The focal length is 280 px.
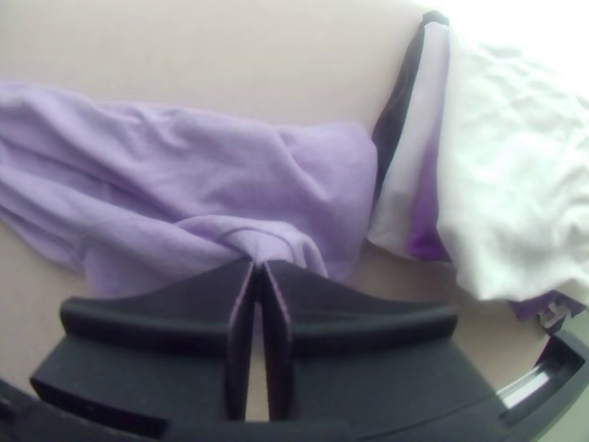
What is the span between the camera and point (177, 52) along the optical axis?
7.75 inches

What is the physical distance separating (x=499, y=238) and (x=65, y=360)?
156mm

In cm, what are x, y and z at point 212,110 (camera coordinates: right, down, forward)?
(-6.4, -8.7, 20.2)

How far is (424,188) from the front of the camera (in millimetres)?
159

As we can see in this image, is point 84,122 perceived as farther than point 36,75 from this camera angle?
No

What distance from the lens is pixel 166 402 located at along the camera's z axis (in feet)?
0.100

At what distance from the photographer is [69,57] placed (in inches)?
7.52

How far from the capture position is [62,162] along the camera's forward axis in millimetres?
176

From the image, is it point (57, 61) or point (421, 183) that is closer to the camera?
point (421, 183)

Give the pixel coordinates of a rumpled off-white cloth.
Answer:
[523,164]

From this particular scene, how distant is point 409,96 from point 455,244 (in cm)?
11.7

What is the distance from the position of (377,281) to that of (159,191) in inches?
6.85

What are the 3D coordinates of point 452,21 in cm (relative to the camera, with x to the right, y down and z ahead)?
(11.7, -13.1, 13.5)

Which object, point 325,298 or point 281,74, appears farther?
point 281,74

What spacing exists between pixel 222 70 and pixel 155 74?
2.43 inches

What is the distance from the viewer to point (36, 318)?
0.694 ft

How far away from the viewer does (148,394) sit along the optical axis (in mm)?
31

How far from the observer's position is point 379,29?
0.656 feet
